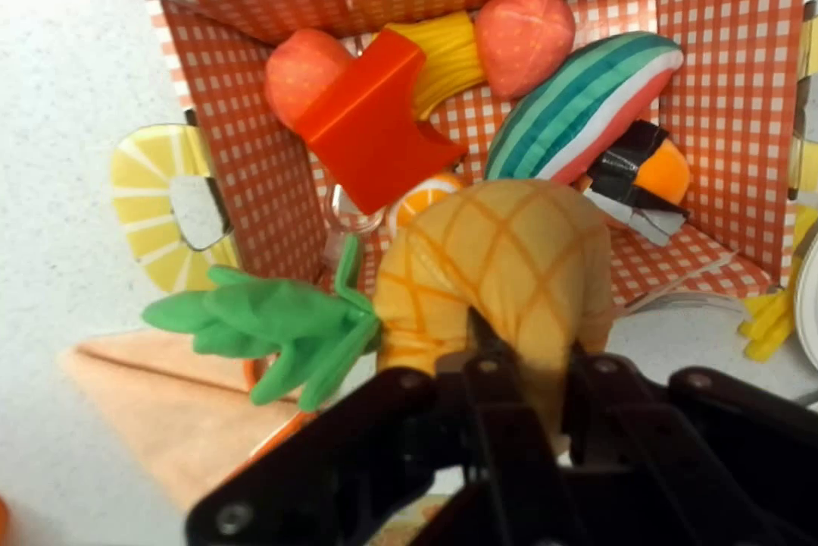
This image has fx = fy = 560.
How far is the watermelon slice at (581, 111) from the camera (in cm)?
26.4
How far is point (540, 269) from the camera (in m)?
0.15
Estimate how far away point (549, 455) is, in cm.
9.1
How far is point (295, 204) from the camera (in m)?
0.31
